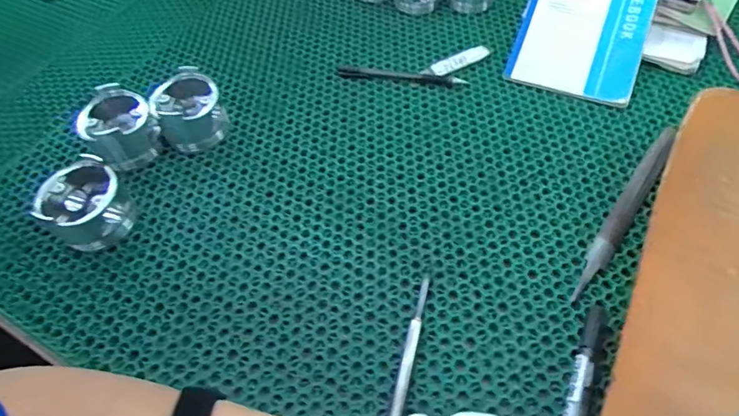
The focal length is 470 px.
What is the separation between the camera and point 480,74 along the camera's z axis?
559 mm

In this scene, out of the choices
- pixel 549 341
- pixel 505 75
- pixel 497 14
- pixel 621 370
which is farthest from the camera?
pixel 497 14

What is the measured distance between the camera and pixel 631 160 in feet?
1.582

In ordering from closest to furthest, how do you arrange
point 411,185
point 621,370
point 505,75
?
point 621,370, point 411,185, point 505,75

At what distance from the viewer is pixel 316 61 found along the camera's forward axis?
586 millimetres

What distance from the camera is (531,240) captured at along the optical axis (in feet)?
1.428

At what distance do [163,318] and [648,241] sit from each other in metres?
0.392

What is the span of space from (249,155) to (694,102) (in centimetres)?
43.0

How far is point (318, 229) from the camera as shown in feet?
1.470

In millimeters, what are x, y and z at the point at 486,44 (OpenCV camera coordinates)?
(147, -206, 594)

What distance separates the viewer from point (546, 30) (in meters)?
0.565

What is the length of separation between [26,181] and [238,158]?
0.669ft

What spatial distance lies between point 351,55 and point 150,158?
0.266 m

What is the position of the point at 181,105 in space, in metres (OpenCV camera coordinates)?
(-0.199, -0.108, 0.502)

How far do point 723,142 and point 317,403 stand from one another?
0.393m

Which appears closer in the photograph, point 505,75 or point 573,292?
point 573,292

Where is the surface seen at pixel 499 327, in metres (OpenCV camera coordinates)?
(0.108, 0.099, 0.391)

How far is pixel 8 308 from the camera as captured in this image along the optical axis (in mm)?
399

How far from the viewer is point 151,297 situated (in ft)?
1.347

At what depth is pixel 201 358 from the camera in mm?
381

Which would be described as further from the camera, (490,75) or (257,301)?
(490,75)

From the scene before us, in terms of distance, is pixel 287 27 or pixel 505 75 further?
pixel 287 27

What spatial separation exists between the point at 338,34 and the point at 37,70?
34.9 centimetres
